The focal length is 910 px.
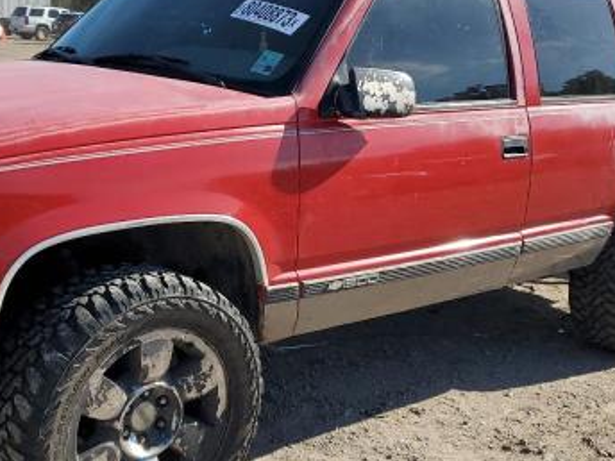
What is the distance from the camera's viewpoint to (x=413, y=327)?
5.41 meters

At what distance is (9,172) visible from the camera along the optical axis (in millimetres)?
2454

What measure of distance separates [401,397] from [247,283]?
148 centimetres

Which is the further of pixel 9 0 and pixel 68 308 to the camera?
pixel 9 0

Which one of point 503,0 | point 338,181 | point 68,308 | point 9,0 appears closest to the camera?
point 68,308

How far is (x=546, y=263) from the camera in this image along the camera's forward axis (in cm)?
443

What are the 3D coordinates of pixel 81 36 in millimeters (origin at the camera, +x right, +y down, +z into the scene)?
(-1019, -876, 4026)

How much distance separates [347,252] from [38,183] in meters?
1.31

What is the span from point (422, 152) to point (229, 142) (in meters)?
0.94

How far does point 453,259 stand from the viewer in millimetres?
3885

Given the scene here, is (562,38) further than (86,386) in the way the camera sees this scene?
Yes

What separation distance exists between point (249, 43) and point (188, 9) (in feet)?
1.52

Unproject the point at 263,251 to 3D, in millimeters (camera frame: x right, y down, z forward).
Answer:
(-152, 71, 3127)

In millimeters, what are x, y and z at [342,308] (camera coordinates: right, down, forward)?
(132, 299, 3517)

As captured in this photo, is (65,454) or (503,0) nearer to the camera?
(65,454)

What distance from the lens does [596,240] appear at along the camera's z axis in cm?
468

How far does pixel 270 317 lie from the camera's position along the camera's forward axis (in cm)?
325

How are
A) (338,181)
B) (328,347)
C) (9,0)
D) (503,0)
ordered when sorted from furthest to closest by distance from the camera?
(9,0) > (328,347) > (503,0) > (338,181)

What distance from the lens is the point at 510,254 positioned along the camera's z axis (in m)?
4.16

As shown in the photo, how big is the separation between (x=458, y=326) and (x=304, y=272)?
96.2 inches

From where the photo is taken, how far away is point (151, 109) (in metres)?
2.84

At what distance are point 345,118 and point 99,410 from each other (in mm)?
1340

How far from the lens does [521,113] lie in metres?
4.05
